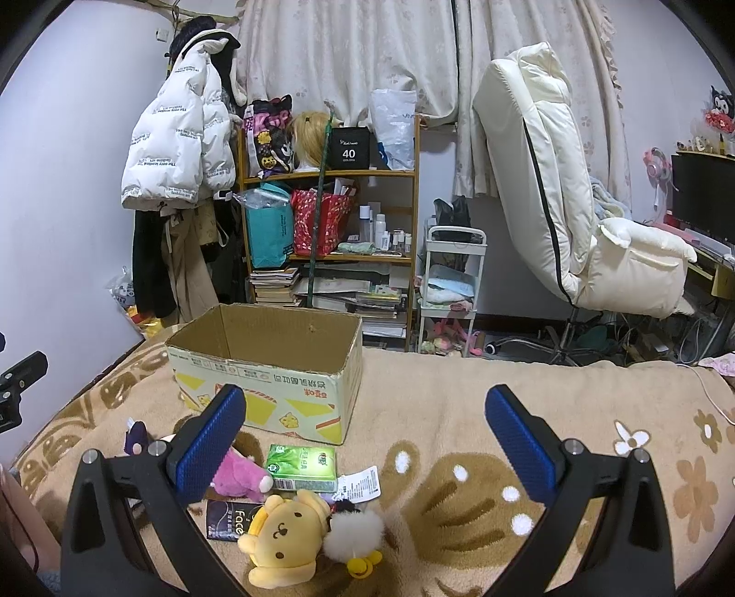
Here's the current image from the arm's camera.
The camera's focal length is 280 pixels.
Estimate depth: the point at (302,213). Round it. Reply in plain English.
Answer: Estimated at 1.02 meters.
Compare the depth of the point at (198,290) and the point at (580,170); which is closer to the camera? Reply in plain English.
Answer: It's the point at (580,170).
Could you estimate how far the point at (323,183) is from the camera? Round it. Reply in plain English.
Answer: 0.94 meters from the camera.
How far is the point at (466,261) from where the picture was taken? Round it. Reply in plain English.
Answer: Around 1.12 meters.
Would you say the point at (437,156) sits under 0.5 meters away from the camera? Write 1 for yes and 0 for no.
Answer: 0
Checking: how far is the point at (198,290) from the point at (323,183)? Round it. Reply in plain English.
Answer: Estimated: 0.69 meters.
